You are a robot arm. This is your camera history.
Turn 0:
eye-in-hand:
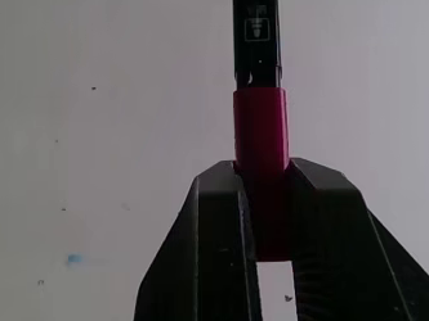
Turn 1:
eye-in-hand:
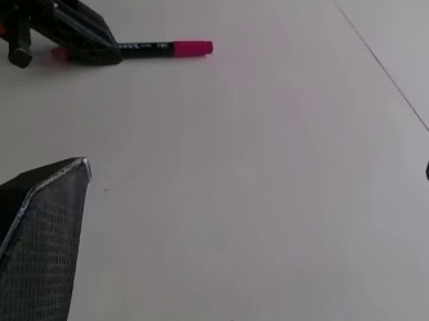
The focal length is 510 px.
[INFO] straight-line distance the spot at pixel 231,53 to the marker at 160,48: 7 cm
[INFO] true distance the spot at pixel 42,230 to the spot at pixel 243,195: 26 cm
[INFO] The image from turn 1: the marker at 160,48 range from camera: 40 cm
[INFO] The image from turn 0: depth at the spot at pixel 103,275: 16 cm
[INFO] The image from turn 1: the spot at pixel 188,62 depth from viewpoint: 41 cm
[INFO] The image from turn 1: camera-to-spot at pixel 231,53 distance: 43 cm
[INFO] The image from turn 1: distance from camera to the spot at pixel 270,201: 33 cm
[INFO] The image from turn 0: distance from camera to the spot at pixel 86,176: 16 cm
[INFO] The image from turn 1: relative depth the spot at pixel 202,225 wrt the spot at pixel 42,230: 23 cm
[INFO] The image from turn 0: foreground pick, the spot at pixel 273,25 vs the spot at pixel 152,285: the spot at pixel 152,285
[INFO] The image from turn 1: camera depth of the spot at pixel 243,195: 33 cm
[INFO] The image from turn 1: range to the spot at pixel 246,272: 29 cm
